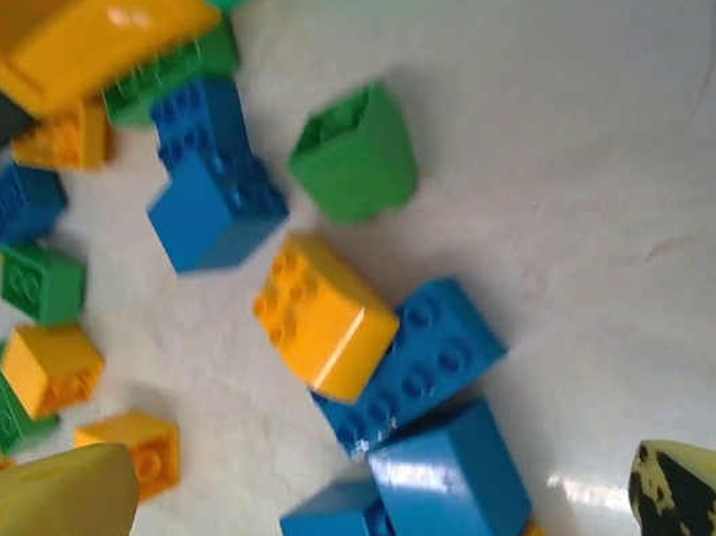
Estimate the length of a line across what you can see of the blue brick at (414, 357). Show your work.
Actual size ~ 6.5 cm
Edges: (328, 420), (478, 311)
Size in the image = sqrt((478 - 328)**2 + (420 - 311)**2) = 185 px
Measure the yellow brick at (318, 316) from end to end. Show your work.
Actual size ~ 4.9 cm
Edges: (271, 269), (374, 372)
Size in the image = sqrt((374 - 271)**2 + (372 - 269)**2) = 146 px
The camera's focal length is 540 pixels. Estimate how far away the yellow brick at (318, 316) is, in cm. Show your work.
Depth = focal length * actual size / size in the image = 540 * 4.9 / 146 = 18.1 cm
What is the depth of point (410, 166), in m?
0.180
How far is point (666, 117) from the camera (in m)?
0.144
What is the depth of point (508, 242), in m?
0.170
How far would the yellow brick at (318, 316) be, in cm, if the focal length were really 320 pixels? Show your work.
Depth = focal length * actual size / size in the image = 320 * 4.9 / 146 = 10.7 cm
